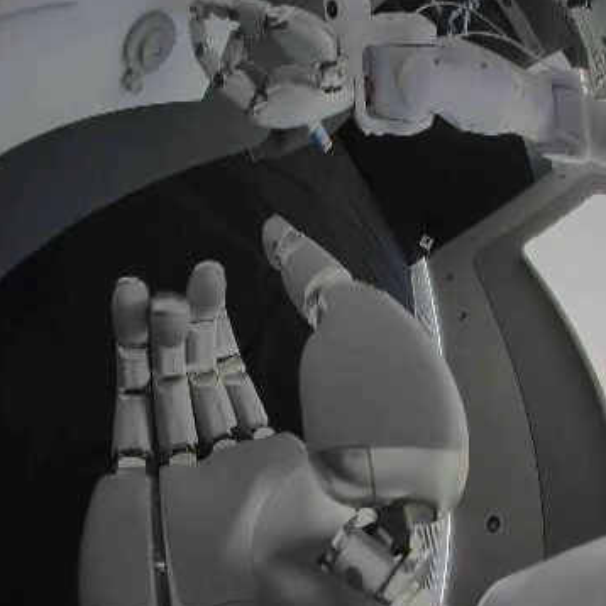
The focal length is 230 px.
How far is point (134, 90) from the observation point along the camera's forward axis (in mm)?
154

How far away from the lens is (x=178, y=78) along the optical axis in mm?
189

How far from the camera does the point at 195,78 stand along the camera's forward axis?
0.211m

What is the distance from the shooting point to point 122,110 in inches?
6.60

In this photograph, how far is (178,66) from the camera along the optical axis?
174mm

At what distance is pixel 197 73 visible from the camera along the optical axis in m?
0.204

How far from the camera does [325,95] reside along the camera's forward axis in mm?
139

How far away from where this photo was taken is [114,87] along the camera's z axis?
0.130 metres

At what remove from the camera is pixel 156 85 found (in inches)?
6.79
